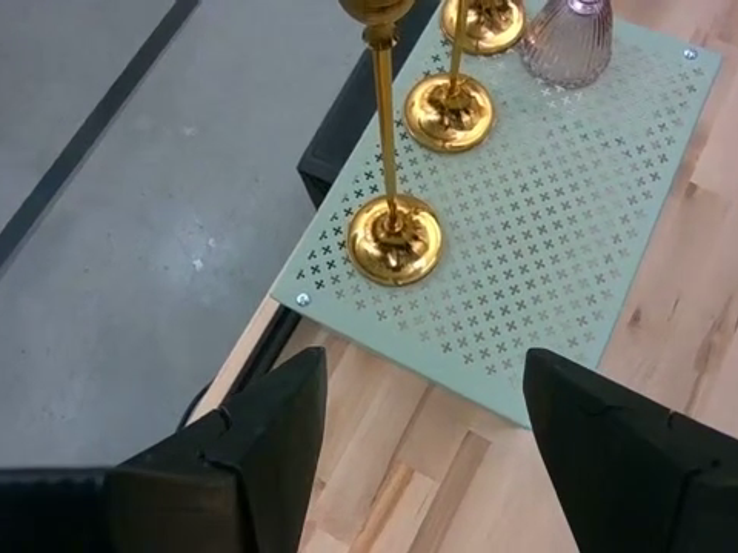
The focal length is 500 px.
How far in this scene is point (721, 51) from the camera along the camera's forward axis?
0.521 m

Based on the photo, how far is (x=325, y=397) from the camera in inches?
4.06

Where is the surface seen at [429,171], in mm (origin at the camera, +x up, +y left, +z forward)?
(77, -45, 365)

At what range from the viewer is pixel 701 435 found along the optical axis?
6.6 centimetres

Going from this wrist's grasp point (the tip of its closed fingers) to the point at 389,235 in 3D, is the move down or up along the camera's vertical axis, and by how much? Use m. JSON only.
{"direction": "up", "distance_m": 0.048}

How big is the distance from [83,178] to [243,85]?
556 millimetres

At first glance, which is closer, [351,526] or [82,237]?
[351,526]

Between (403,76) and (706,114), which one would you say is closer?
(403,76)

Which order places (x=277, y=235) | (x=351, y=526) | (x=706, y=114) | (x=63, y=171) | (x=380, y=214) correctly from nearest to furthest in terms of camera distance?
(x=380, y=214) < (x=351, y=526) < (x=706, y=114) < (x=277, y=235) < (x=63, y=171)

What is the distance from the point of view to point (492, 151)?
365mm

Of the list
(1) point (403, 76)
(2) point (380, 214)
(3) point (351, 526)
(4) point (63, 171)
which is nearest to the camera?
(2) point (380, 214)

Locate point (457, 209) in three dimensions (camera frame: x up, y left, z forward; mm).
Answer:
(48, -64, 356)

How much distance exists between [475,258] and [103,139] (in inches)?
60.76

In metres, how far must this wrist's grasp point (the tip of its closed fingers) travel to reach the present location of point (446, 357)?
0.224

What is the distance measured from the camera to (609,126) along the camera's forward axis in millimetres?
362

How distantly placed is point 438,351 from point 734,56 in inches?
19.10

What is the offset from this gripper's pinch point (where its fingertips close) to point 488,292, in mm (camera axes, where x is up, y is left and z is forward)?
(9, -68, 228)

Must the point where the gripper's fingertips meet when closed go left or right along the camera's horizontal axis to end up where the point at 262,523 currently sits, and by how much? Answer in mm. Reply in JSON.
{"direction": "left", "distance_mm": 28}

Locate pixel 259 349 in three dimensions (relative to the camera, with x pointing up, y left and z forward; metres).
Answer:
(-0.068, 0.101, 0.463)

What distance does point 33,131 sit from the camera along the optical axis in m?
1.575

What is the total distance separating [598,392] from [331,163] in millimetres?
1003

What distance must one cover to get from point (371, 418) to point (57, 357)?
1252mm

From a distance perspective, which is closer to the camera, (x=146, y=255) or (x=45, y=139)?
(x=146, y=255)

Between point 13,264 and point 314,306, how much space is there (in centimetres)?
149.1

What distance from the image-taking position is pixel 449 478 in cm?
43.2

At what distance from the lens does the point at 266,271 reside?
1.369 m

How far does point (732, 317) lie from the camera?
44.7 centimetres
